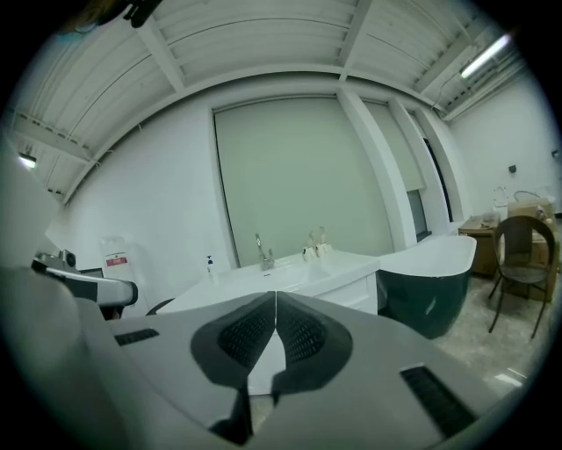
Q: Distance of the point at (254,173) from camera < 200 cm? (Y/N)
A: Y
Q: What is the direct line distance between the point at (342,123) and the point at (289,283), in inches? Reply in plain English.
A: The distance from the point at (342,123) to the point at (289,283) is 68.7 in.
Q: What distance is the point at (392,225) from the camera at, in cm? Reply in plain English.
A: From the lens, the point at (392,225) is about 112.3 cm away.
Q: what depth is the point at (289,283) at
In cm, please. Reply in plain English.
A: The camera is separated from the point at (289,283) by 78.2 cm.
